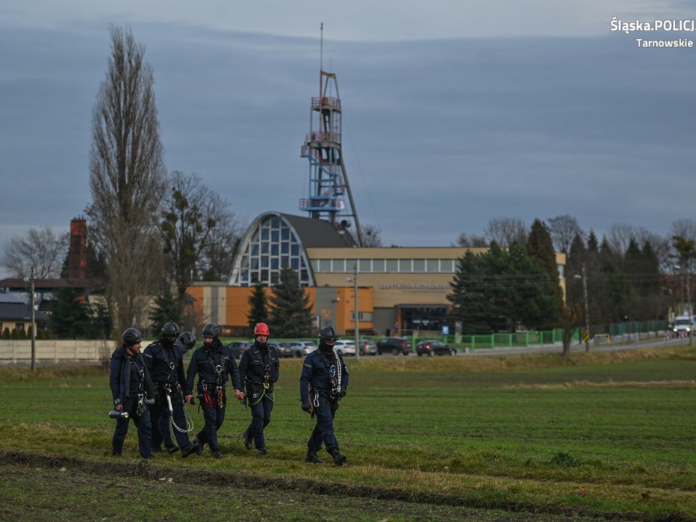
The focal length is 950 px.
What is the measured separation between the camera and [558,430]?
67.7 feet

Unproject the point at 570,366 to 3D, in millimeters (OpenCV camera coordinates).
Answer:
(16216, 7661, 69212)

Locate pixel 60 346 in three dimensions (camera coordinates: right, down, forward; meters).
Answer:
(-19.81, 5.93, 65.88)

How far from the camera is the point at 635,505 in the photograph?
34.5ft

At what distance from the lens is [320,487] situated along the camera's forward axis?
39.0 ft

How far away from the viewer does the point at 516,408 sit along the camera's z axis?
93.0ft

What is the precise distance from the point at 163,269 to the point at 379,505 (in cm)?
5623

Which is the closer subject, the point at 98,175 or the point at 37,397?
the point at 37,397

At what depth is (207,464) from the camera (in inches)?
540

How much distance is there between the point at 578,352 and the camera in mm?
74950

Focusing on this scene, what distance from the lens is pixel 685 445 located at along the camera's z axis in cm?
1774

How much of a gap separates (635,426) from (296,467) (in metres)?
11.6

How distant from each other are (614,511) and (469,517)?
1661mm

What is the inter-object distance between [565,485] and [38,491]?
21.0 feet

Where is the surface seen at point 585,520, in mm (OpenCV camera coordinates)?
(2512, 2745, 10078)

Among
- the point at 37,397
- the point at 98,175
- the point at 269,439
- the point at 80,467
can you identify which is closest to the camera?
the point at 80,467

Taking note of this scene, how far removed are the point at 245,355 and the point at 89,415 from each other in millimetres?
9732

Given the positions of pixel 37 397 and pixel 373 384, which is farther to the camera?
pixel 373 384

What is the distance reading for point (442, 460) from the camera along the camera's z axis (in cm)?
1395

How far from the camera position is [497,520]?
990 cm

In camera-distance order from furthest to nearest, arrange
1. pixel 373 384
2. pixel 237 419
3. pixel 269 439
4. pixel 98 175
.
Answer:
pixel 98 175, pixel 373 384, pixel 237 419, pixel 269 439

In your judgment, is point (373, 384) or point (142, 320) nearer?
point (373, 384)

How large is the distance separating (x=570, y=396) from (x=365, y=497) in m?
25.4
